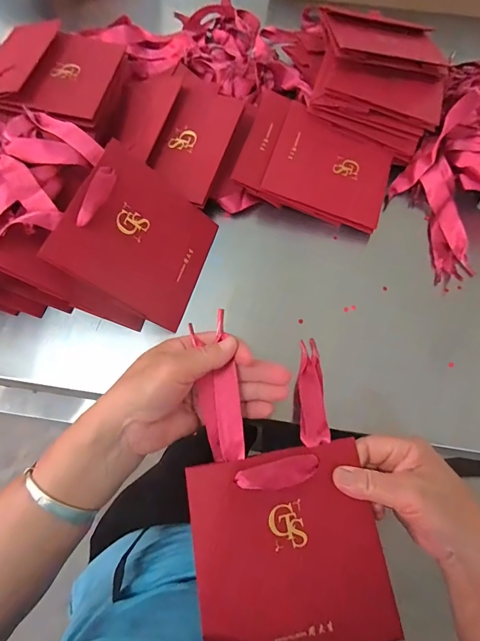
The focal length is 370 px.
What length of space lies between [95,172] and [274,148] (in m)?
0.21

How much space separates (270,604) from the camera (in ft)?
0.82

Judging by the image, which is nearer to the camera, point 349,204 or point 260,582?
point 260,582

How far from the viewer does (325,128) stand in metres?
0.44

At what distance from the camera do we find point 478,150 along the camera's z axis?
0.43 meters

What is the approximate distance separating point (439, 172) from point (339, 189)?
0.13 m

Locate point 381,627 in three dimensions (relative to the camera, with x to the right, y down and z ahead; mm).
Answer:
(100, 218, 259)

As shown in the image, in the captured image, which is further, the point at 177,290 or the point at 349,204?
the point at 349,204

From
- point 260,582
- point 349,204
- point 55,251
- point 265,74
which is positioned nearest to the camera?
point 260,582

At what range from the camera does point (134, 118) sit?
43.8cm

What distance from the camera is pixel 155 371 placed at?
261 mm

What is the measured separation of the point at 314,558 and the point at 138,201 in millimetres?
337

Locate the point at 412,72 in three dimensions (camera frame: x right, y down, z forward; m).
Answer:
(0.205, -0.295, 0.434)

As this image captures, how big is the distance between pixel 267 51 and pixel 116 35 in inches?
8.74

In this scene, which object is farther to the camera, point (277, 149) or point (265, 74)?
point (265, 74)

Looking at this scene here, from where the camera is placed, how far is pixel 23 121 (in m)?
0.35

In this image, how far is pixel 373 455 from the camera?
0.30m

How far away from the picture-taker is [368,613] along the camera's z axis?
0.26 metres

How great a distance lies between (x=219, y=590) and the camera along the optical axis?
0.814ft

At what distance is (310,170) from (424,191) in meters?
0.14

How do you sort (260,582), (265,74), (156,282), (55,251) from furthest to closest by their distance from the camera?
(265,74) → (156,282) → (55,251) → (260,582)

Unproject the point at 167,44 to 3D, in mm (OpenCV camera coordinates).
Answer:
(-102, -388, 516)

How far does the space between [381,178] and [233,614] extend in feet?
1.47
